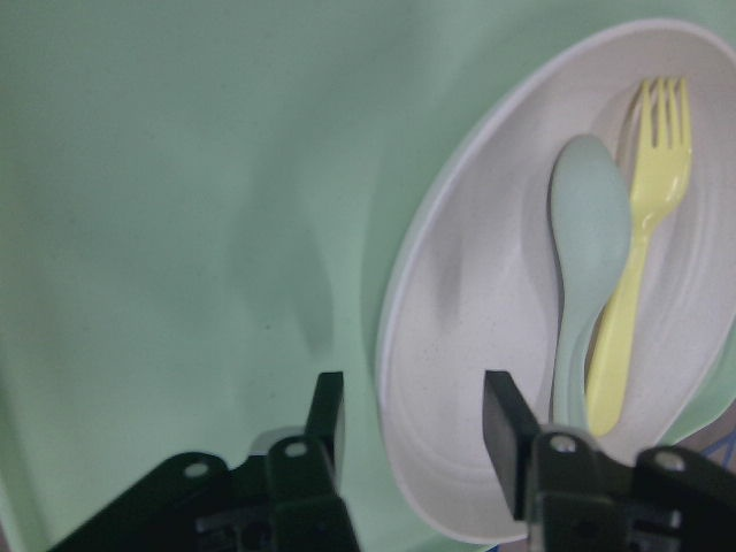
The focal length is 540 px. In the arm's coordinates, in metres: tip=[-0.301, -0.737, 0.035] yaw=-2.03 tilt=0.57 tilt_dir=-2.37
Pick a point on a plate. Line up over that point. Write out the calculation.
Plate: pixel (472, 307)
Where the gripper would land: (379, 371)
Error right in the image ≈ 0.046 m
Error up in the image ≈ 0.008 m
Image right, in the arm's axes = (cos(yaw), sin(yaw)) = (cos(-2.03), sin(-2.03)) = (-0.443, -0.896)
Image up, in the arm's axes = (-sin(yaw), cos(yaw)) = (0.896, -0.443)
Move = error right × image right + error up × image up = 0.046 × (-0.443, -0.896) + 0.008 × (0.896, -0.443) = (-0.013, -0.045) m
Target = tip + move = (-0.301, -0.737) + (-0.013, -0.045) = (-0.314, -0.782) m
Distance to move = √((-0.013)² + (-0.045)²) = 0.047 m
Lined up to begin with (within 0.02 m)? 0.047 ≥ 0.02, so no
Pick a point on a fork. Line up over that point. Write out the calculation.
Fork: pixel (660, 183)
Where the gripper would land: (379, 371)
Error right in the image ≈ 0.116 m
Error up in the image ≈ 0.050 m
Image right, in the arm's axes = (cos(yaw), sin(yaw)) = (cos(-2.03), sin(-2.03)) = (-0.443, -0.896)
Image up, in the arm's axes = (-sin(yaw), cos(yaw)) = (0.896, -0.443)
Move = error right × image right + error up × image up = 0.116 × (-0.443, -0.896) + 0.050 × (0.896, -0.443) = (-0.007, -0.126) m
Target = tip + move = (-0.301, -0.737) + (-0.007, -0.126) = (-0.308, -0.863) m
Distance to move = √((-0.007)² + (-0.126)²) = 0.126 m
Lined up to begin with (within 0.02 m)? 0.126 ≥ 0.02, so no
